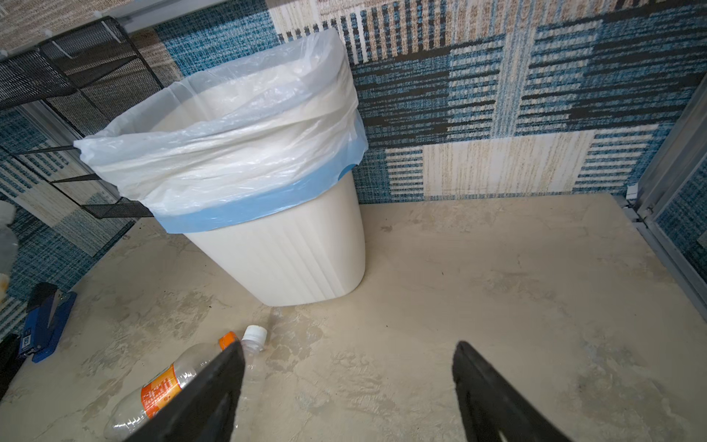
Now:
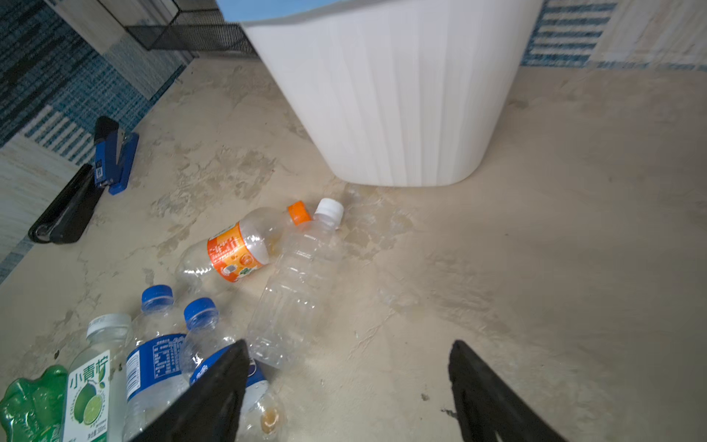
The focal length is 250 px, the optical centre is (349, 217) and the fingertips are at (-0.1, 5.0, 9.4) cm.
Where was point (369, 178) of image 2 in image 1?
[286, 301]
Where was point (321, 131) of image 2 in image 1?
[241, 277]
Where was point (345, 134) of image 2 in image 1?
[258, 277]
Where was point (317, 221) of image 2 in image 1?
[244, 346]
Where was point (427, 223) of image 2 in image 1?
[333, 328]
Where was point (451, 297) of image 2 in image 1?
[353, 388]
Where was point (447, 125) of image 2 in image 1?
[321, 263]
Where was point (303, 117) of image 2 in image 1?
[228, 271]
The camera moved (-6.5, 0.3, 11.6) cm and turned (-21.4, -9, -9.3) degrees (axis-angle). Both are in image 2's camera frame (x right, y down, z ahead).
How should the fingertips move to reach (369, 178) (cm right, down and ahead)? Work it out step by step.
In image 1: (286, 301)
Lens distortion: small
Corrected for the turn = (286, 301) rotated by (21.4, 9, 9.3) degrees = (324, 197)
Shift in x = 324 − 369 = -45 px
Pixels from centre = 324 − 349 = -25 px
Depth = (focal length × move right − pixels from centre × move ahead) / shift = (250 × (-6.5) − (-25) × 11.6) / (-45) = (-1625 − (-290)) / (-45) = -1335 / (-45) = 29.7 cm
Right of the camera ≈ 2.4 cm
Down from the camera ≈ -4.3 cm
From the fingertips = (right, down, depth) − fingertips = (2.4, -4.3, 29.7) − (-0.1, 5.0, 9.4) = (2.5, -9.3, 20.3) cm
Between the fingers? no
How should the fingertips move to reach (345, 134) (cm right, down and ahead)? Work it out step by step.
In image 1: (258, 277)
Lens distortion: small
Corrected for the turn = (258, 277) rotated by (21.4, 9, 9.3) degrees = (301, 170)
Shift in x = 301 − 345 = -44 px
Pixels from centre = 301 − 349 = -48 px
Depth = (focal length × move right − pixels from centre × move ahead) / shift = (250 × (-6.5) − (-48) × 11.6) / (-44) = (-1625 − (-556.8)) / (-44) = -1068.2 / (-44) = 24.3 cm
Right of the camera ≈ -0.4 cm
Down from the camera ≈ -7.6 cm
From the fingertips = (right, down, depth) − fingertips = (-0.4, -7.6, 24.3) − (-0.1, 5.0, 9.4) = (-0.3, -12.6, 14.9) cm
Between the fingers? no
